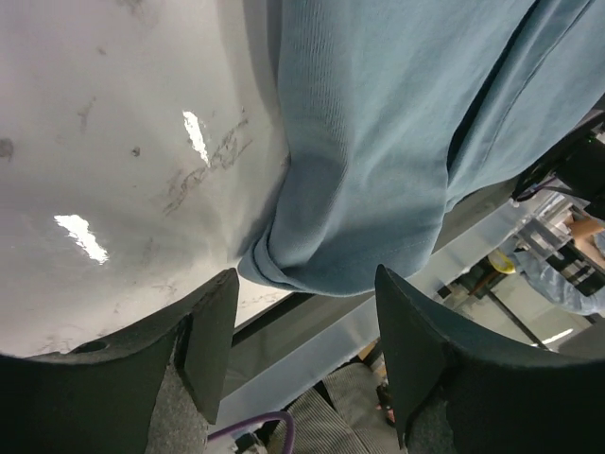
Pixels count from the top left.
what depth is the spot at <199, 317> at
Report lengths in centimeters. Answer: 9.8 centimeters
Distance of the spot at <178, 290> from camera < 10 centimeters? Answer: No
Do you think the spot at <472, 202> or the spot at <22, 339> is closer to the camera? Answer: The spot at <22, 339>
Out of the spot at <463, 83> and the spot at <311, 136>, which one is the farther away? Answer: The spot at <463, 83>
Please tell me the depth of the spot at <207, 135> as seen from the camera. Report lengths in centimeters. Answer: 10.7 centimeters
Taking depth into account, what's the distance between the spot at <199, 317> and the spot at <463, 83> in centimeters? Answer: 14.3 centimeters
